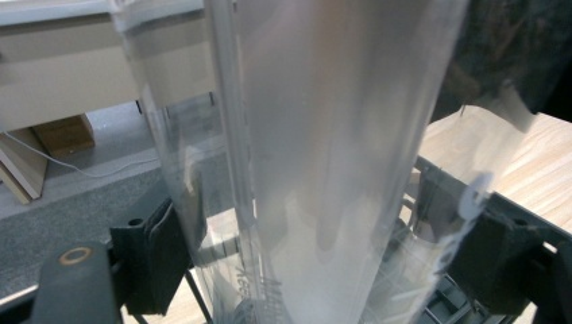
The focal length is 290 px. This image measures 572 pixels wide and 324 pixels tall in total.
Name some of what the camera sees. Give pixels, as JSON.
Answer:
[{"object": "clear container", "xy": [324, 135]}]

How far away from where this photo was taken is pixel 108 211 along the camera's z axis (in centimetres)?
123.6

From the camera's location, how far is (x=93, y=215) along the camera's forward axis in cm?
121.8

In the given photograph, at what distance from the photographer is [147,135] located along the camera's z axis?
1.696 m

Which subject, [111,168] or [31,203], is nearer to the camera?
[31,203]

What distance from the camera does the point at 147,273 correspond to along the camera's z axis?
68mm

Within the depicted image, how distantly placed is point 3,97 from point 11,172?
1.004 feet

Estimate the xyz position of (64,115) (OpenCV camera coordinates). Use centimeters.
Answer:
(-92.4, -19.5, 120.8)

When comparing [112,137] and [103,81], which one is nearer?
[103,81]

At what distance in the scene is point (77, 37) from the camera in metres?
1.091

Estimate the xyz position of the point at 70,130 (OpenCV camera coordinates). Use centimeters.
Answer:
(-114.3, -17.0, 154.1)

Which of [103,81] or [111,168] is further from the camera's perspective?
[111,168]

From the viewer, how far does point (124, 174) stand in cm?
142.6

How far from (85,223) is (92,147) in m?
0.611

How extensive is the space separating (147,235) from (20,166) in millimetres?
1604

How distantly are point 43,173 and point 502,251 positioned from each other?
182.7 cm

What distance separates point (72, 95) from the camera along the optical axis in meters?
1.184

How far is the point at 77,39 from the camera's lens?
3.591 feet
